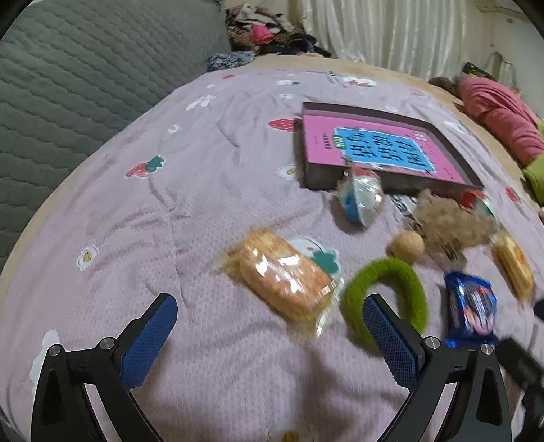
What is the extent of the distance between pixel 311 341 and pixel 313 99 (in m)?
0.497

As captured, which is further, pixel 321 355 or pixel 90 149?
pixel 90 149

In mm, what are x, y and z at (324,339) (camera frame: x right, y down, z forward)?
(38, 86, 143)

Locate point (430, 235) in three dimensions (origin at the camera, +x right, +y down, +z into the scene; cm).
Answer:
(16.1, 1.3, 18.3)

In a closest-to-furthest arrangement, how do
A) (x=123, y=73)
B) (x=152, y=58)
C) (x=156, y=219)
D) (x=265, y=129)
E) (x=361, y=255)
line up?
(x=361, y=255) < (x=156, y=219) < (x=265, y=129) < (x=123, y=73) < (x=152, y=58)

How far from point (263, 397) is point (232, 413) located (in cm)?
2.5

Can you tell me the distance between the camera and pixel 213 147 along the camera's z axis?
12.97 inches

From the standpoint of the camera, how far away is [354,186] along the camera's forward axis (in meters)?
0.207

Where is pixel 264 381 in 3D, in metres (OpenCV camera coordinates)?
(-0.005, 0.108, 0.122)

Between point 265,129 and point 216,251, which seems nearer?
point 216,251

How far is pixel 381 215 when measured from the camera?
0.771 feet

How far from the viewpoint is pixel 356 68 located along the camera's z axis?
0.965m

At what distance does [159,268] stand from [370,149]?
344 millimetres

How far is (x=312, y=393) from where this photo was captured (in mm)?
115

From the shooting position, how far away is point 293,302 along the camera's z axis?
5.86 inches

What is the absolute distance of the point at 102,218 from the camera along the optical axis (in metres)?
0.219

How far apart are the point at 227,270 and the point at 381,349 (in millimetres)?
138

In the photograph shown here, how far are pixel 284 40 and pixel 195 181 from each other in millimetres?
1775

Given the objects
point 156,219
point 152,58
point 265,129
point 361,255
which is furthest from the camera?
point 152,58

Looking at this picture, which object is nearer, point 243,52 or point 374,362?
point 374,362

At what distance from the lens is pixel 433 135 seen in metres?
0.369

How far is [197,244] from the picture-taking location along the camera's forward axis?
0.206 meters

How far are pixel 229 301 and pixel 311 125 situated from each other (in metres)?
0.338
